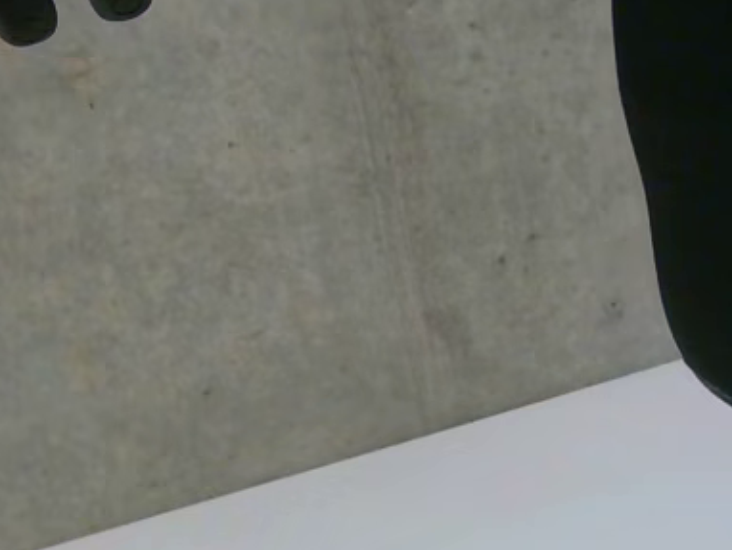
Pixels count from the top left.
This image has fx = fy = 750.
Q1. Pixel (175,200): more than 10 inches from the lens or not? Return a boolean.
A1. true

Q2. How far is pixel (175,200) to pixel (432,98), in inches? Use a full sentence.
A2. Between pixel (175,200) and pixel (432,98), the distance is 10.1 inches.

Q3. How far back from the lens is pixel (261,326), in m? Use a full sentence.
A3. From where the picture was taken, pixel (261,326) is about 0.702 metres away.

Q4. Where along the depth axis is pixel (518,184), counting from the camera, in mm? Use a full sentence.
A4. Seen from the camera, pixel (518,184) lies at a depth of 743 millimetres.

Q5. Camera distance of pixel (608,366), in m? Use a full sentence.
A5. The depth of pixel (608,366) is 0.796 metres.

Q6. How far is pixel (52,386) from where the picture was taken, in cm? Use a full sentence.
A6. Pixel (52,386) is at a depth of 66.4 centimetres.

